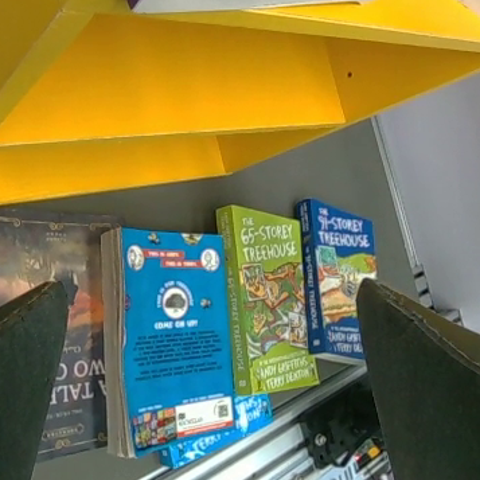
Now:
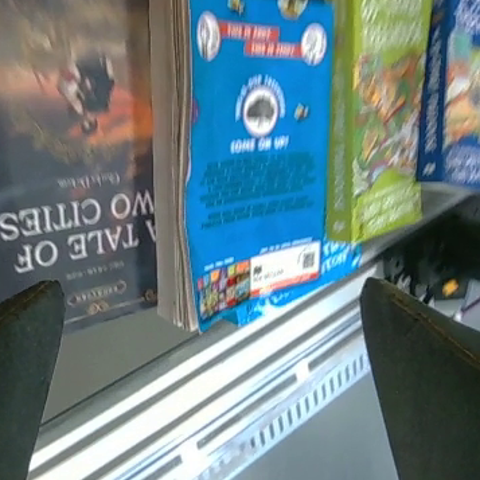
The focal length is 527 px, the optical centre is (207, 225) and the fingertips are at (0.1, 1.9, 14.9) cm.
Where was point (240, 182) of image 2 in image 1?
[163, 350]
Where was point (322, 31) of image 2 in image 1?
[215, 252]
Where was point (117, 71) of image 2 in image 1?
[80, 281]
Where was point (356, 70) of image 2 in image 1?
[242, 273]
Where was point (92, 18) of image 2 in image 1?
[65, 251]
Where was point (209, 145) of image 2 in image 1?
[139, 324]
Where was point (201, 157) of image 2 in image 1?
[133, 332]
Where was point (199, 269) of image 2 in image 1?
[134, 410]
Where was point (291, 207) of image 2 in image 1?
[204, 369]
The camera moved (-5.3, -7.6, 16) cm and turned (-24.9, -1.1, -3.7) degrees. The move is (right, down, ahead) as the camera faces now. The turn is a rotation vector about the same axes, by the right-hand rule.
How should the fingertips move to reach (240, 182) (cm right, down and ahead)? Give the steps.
Match in image 1: (163, 350)
Lens distortion: small
Without the rotation = (163, 350) rotated by (24.9, 1.1, 3.7) degrees = (173, 115)
Disparity in x = 173 - 240 = -67 px
Pixels from centre = 173 - 207 = -34 px
Depth = (focal length * move right - pixels from centre * move ahead) / disparity = (527 * (-5.3) - (-34) * 16) / (-67) = (-2793.1 - (-544)) / (-67) = -2249.1 / (-67) = 33.6 cm
Right of the camera = (x - centre x) * depth / focal length = (240 - 207) * 33.6 / 527 = 2.1 cm
Down from the camera = (y - centre y) * depth / focal length = (182 - 225) * 33.6 / 527 = -2.7 cm
From the fingertips = (right, down, depth) - fingertips = (2.1, -2.7, 33.6) - (0.1, 1.9, 14.9) = (2.0, -4.6, 18.7) cm
Between the fingers? no
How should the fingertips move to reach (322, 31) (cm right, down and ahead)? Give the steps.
Match in image 1: (215, 252)
Lens distortion: small
Without the rotation = (215, 252) rotated by (24.9, 1.1, 3.7) degrees = (232, 13)
Disparity in x = 232 - 322 = -90 px
Pixels from centre = 232 - 207 = 25 px
Depth = (focal length * move right - pixels from centre * move ahead) / disparity = (527 * (-5.3) - 25 * 16) / (-90) = (-2793.1 - 400) / (-90) = -3193.1 / (-90) = 35.5 cm
Right of the camera = (x - centre x) * depth / focal length = (322 - 207) * 35.5 / 527 = 7.7 cm
Down from the camera = (y - centre y) * depth / focal length = (31 - 225) * 35.5 / 527 = -13.1 cm
From the fingertips = (right, down, depth) - fingertips = (7.7, -13.1, 35.5) - (0.1, 1.9, 14.9) = (7.6, -15.0, 20.6) cm
Between the fingers? no
